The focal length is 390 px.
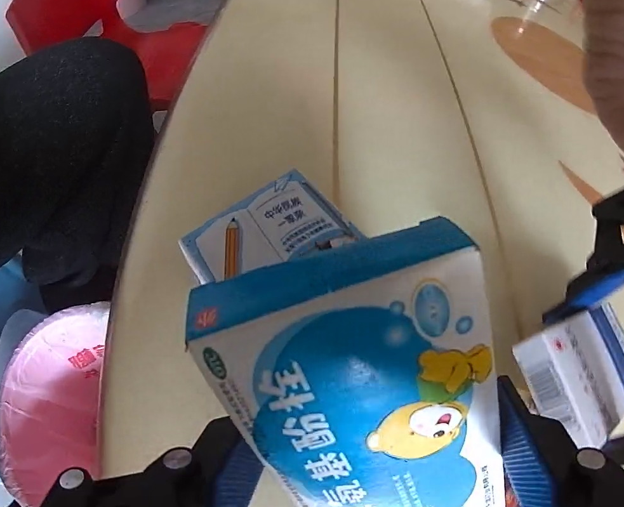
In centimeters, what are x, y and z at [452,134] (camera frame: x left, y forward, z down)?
(-9.9, 26.3, -8.9)

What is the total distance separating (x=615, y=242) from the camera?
0.146 m

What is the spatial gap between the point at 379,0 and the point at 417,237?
0.412 m

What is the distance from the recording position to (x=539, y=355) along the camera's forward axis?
0.140 m

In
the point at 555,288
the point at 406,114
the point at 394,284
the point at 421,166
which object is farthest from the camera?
the point at 406,114

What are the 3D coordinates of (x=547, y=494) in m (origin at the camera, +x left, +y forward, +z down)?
(-0.046, 0.057, 0.049)

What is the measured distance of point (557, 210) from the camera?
23.7cm

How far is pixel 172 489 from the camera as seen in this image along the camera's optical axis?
0.067 meters

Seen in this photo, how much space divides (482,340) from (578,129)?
0.333 metres

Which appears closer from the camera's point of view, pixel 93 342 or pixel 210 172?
pixel 210 172

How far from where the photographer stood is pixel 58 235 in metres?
0.347

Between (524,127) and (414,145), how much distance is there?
0.114 m

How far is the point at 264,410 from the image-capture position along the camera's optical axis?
0.252ft

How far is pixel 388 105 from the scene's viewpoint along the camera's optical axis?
0.893 feet

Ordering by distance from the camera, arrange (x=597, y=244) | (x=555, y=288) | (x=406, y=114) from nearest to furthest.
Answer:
1. (x=597, y=244)
2. (x=555, y=288)
3. (x=406, y=114)

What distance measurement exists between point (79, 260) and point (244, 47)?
0.948 ft

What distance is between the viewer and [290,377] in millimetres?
75

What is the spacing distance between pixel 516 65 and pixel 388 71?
0.521 ft

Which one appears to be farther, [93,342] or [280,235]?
[93,342]

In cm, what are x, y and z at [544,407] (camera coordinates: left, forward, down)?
(-10.0, 13.9, 6.7)

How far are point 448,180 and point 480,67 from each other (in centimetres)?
17.0

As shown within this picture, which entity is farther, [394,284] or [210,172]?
[210,172]

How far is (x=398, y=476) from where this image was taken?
0.085 m
